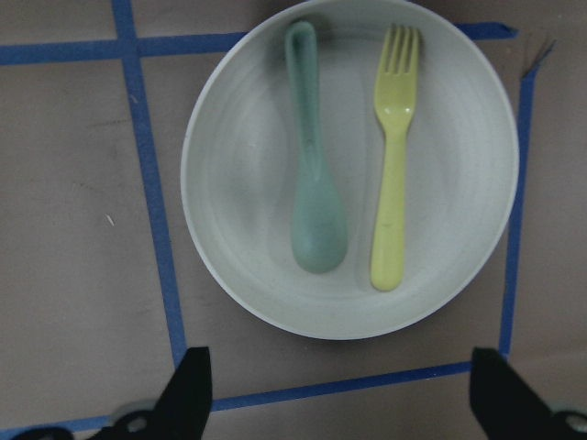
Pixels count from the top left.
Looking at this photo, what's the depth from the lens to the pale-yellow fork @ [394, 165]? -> 25.1 centimeters
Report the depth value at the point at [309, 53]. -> 22.9 centimeters
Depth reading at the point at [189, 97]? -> 24.3 centimeters
